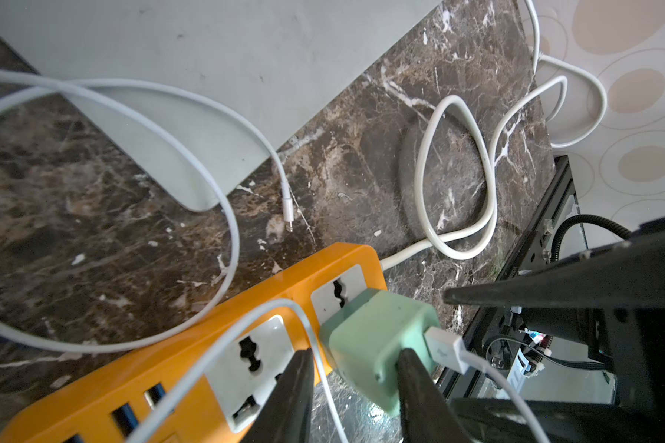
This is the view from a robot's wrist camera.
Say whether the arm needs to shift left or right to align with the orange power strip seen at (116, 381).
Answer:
Left.
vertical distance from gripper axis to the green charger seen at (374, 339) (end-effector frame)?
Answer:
Up: 0.3 centimetres.
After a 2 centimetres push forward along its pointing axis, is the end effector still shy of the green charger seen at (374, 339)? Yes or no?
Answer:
No.
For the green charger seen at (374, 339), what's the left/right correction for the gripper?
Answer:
Right: 0.9 centimetres.
